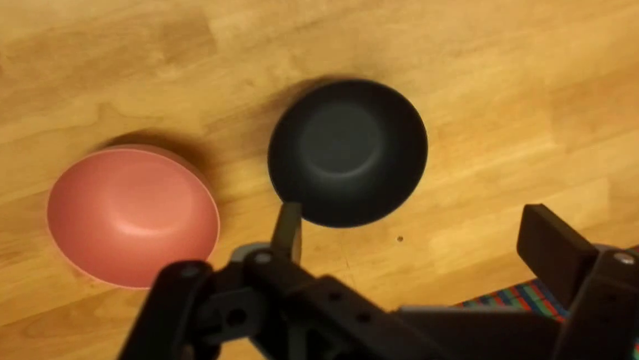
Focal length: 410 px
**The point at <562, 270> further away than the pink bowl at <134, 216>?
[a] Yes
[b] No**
[b]

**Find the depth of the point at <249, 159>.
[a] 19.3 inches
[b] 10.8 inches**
[a]

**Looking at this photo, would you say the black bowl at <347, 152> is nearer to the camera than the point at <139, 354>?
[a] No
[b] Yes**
[a]

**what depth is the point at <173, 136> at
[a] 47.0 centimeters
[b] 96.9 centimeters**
[a]

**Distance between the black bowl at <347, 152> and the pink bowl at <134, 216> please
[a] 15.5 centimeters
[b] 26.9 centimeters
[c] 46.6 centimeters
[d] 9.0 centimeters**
[b]

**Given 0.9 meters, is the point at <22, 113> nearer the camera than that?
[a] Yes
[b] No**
[a]

